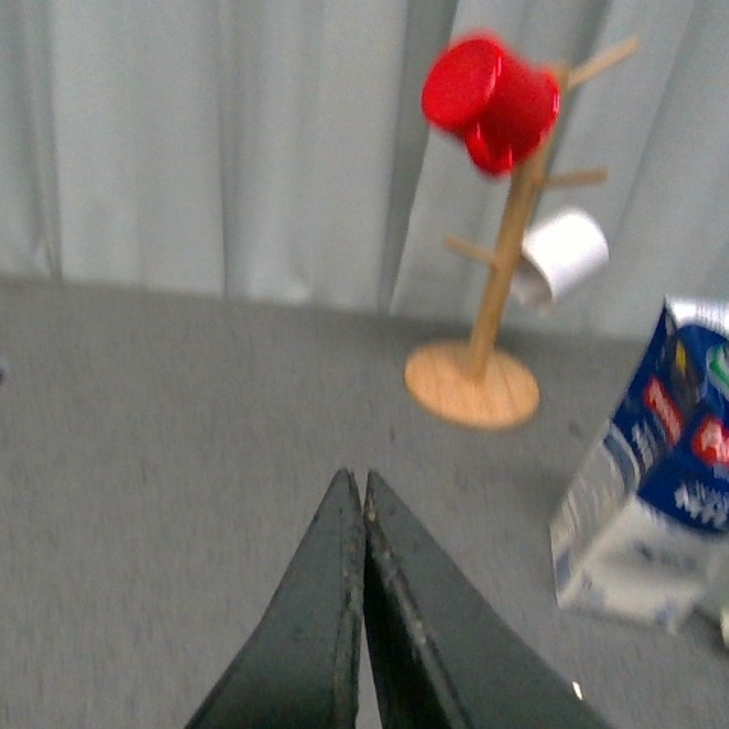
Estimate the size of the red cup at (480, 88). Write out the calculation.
Physical size ≈ 8.9 cm
Opposite edges: (444, 54), (539, 143)
Apparent size = sqrt((539 - 444)^2 + (143 - 54)^2) = 130 px
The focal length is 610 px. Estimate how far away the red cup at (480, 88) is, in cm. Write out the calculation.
Depth = focal length * physical size / apparent size = 610 * 8.9 / 130 = 41.8 cm
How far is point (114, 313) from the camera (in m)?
0.677
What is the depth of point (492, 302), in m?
0.532
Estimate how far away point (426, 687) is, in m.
0.064
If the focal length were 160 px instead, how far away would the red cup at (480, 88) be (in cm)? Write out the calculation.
Depth = focal length * physical size / apparent size = 160 * 8.9 / 130 = 11.0 cm
